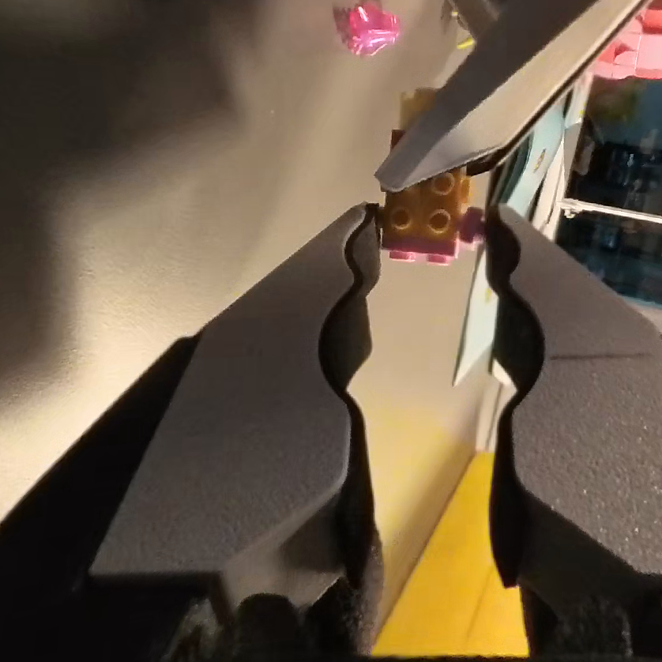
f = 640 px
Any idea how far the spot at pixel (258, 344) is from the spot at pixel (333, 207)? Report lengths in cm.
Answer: 9.0 centimeters
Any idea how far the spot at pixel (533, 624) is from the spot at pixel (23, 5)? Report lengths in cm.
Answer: 34.1 centimeters
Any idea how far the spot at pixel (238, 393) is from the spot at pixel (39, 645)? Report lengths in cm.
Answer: 3.4 centimeters
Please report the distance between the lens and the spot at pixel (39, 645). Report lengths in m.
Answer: 0.067 meters
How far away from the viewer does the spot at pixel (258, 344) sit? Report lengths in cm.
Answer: 9.8 centimeters
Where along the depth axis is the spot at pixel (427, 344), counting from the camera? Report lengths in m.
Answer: 0.312 meters
